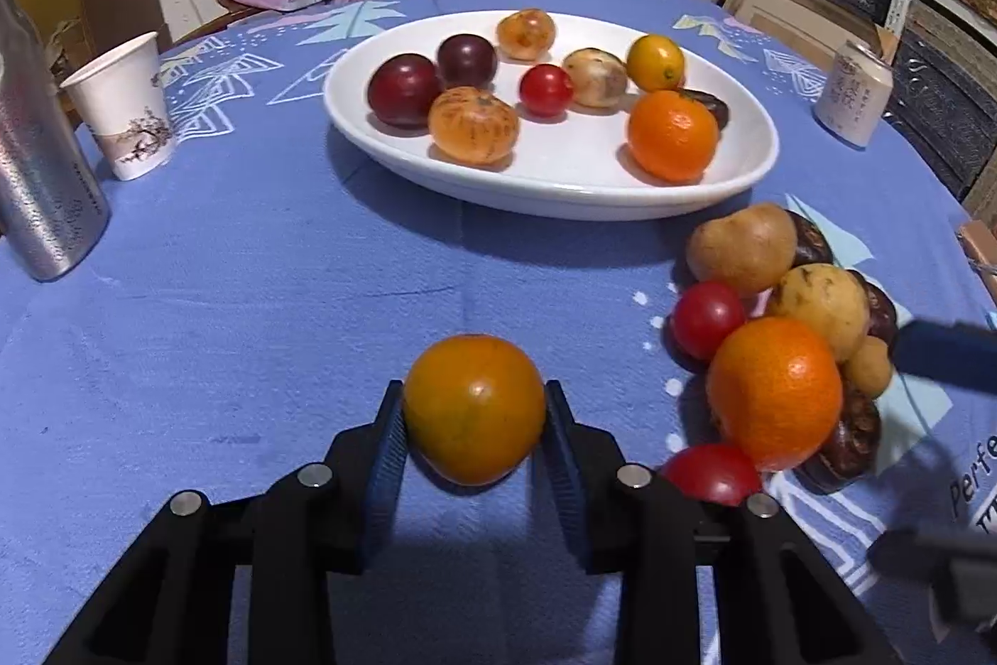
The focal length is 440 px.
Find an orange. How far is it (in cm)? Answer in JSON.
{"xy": [473, 390], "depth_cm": 9.5}
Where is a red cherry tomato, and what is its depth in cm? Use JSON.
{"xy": [710, 310], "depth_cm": 13.0}
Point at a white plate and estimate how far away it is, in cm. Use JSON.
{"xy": [571, 169], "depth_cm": 19.8}
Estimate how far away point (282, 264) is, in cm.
16.9
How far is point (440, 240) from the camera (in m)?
0.177
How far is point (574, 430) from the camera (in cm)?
9.4
